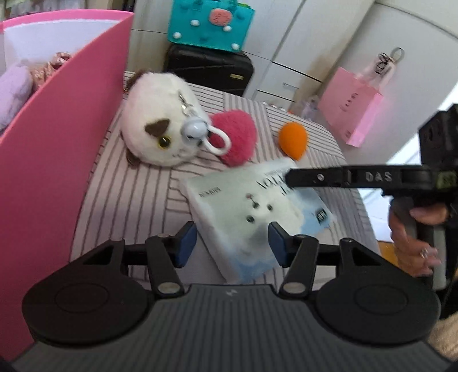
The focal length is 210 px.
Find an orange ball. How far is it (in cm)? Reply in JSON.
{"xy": [293, 137], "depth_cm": 24.6}
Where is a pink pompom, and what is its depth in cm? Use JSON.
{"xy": [236, 123], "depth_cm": 20.4}
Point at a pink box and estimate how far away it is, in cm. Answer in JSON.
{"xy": [50, 146], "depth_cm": 7.4}
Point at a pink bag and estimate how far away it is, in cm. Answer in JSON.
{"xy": [350, 102], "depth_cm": 74.2}
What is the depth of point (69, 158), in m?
0.10
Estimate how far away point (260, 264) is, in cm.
14.7
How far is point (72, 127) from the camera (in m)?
0.10
